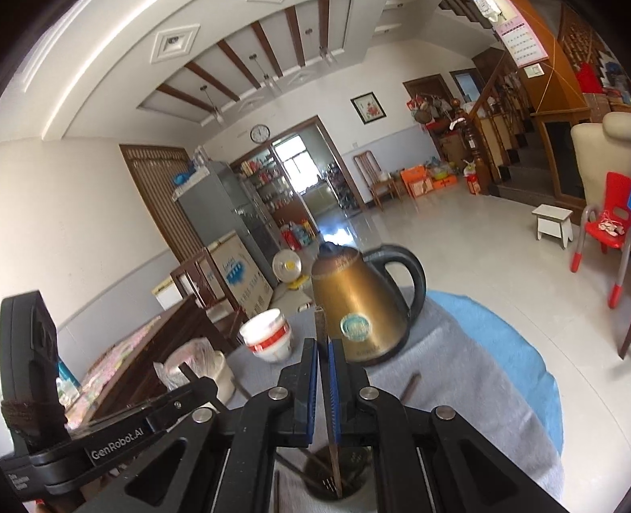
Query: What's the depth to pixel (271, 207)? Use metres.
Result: 4.49 m
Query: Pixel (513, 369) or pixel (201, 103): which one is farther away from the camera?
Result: Pixel (201, 103)
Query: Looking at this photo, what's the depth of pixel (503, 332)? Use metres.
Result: 0.31 m
